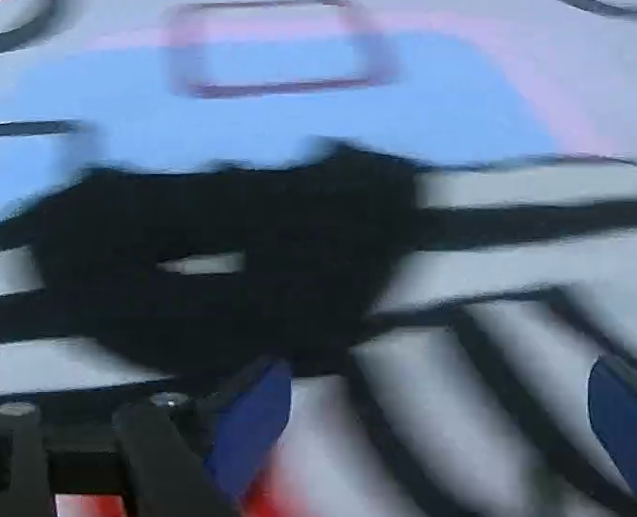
In this image, the depth of point (590, 178) is roughly 25.3 centimetres.
In camera coordinates, point (436, 102) has a depth of 30.4 centimetres.
Comparing point (27, 430) with point (238, 423), the nearer to the camera is point (27, 430).
In this image, the depth of point (400, 462) is roughly 16.7 centimetres.
